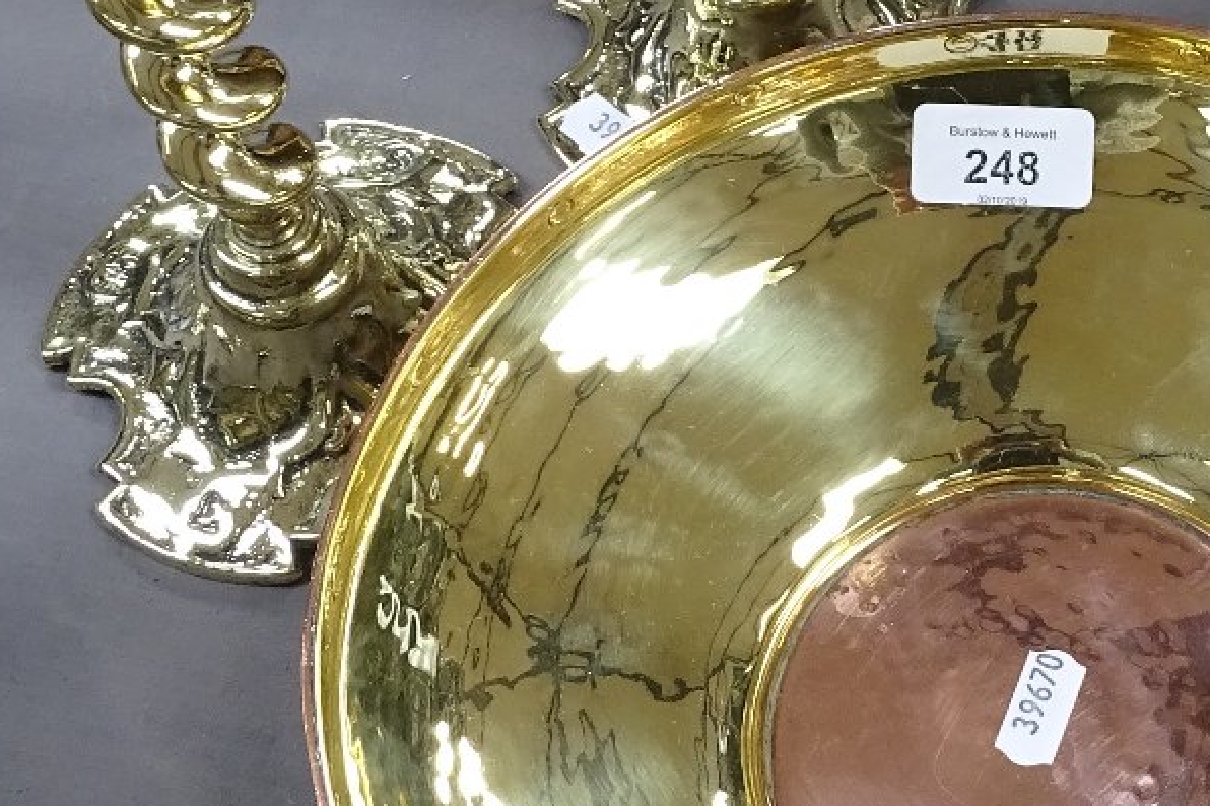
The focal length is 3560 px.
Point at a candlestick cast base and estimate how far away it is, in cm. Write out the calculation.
Location: (250, 366)
Edges: (104, 522), (445, 143)
Span in pixels = √((445 - 104)² + (522 - 143)²) = 510 px
Actual span ≈ 12.5 cm
Depth = focal length × actual span / span in pixels = 3560 × 12.5 / 510 = 87.3 cm
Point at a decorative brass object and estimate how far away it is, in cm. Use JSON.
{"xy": [849, 638], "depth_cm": 78.8}
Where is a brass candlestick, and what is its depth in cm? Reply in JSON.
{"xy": [250, 204], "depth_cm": 81.8}
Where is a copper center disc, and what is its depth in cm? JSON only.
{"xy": [1111, 782], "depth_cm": 76.3}
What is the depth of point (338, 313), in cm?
84.5
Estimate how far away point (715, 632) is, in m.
0.79
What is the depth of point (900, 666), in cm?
78.3
